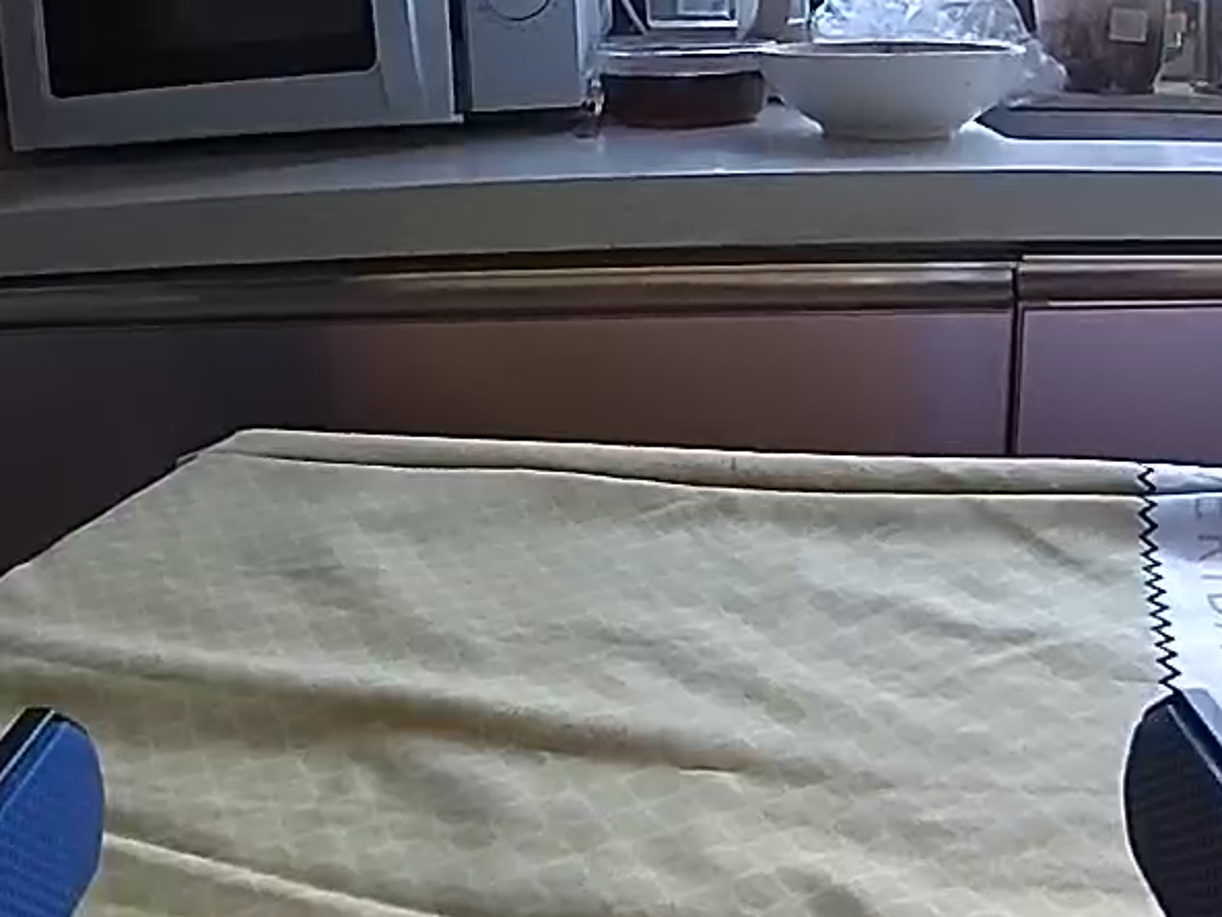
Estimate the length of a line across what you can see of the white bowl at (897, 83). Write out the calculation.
Real size: about 14.7 cm
Opposite edges: (782, 93), (1008, 93)
Size in pixels = 1008 - 782 = 226 px
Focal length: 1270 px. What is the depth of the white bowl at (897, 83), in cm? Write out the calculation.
Depth = focal length * real size / size in pixels = 1270 * 14.7 / 226 = 82.6 cm
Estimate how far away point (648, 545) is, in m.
0.423
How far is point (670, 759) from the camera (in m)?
0.304
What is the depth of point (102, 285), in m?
0.705
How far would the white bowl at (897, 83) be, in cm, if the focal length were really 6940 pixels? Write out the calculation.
Depth = focal length * real size / size in pixels = 6940 * 14.7 / 226 = 451.4 cm
